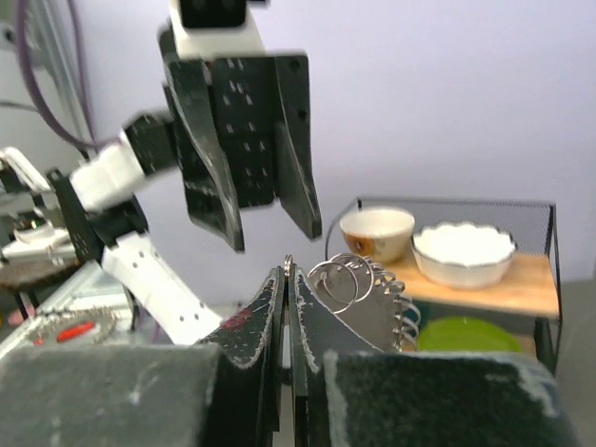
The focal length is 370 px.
[request] Depth check: is pixel (467, 9) in front of pixel (224, 262) from the camera's point of view? (yes/no)
[reply] Yes.
[request] Would you say pixel (394, 138) is behind pixel (166, 314), depth-wise, from the camera's view? (yes/no)
[reply] Yes.
[request] Report the depth value at pixel (252, 180).
[reply] 0.254 m.
